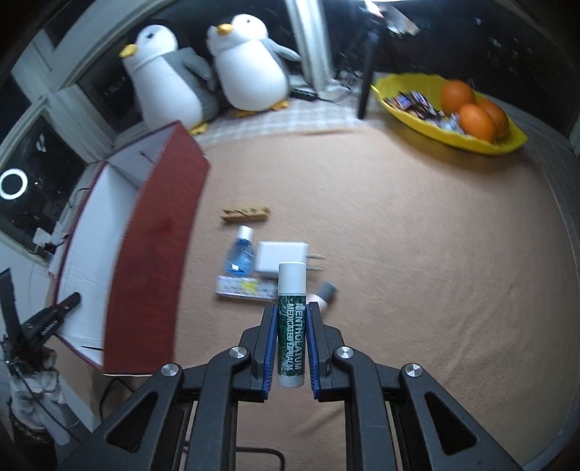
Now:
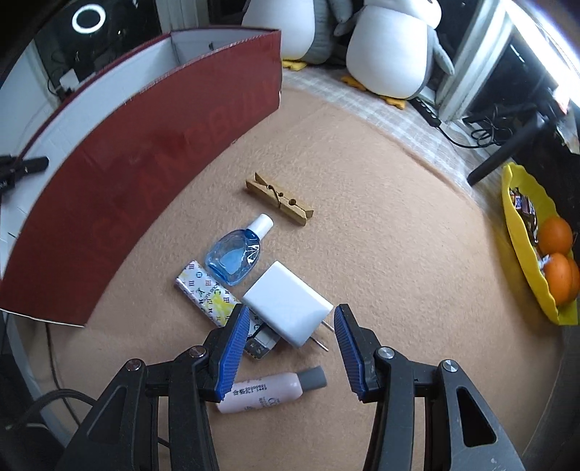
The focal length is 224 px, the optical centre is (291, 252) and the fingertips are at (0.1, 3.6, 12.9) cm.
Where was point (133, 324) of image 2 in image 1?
[205, 341]
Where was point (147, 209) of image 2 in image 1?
[174, 269]
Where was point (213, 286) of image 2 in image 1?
[239, 280]
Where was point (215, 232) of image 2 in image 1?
[222, 255]
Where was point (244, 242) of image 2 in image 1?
[241, 248]
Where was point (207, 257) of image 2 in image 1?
[226, 269]
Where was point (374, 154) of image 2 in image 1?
[283, 151]
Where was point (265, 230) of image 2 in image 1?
[249, 235]
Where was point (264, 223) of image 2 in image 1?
[244, 231]
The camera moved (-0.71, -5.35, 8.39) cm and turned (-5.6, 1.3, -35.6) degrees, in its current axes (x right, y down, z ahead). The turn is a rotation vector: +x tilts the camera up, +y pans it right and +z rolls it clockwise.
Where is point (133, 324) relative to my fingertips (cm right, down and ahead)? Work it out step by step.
Same point in image 1: (205, 341)
Lens distortion: too large to triangulate
Depth: about 13.8 cm
Right of the camera: about -12.4 cm
Down from the camera: about 5.7 cm
Offset = (right, down, depth) - fingertips = (-12.4, 5.7, 13.8) - (0.1, 3.6, 12.9) = (-12.5, 2.1, 0.9) cm
Between the fingers? no
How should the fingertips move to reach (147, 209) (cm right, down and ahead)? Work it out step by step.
Same point in image 1: (174, 269)
Lens distortion: too large to triangulate
Depth: about 15.1 cm
Right of the camera: about -11.5 cm
Down from the camera: about -3.4 cm
Offset = (right, down, depth) - fingertips = (-11.5, -3.4, 15.1) - (0.1, 3.6, 12.9) = (-11.6, -7.0, 2.2) cm
Between the fingers? no
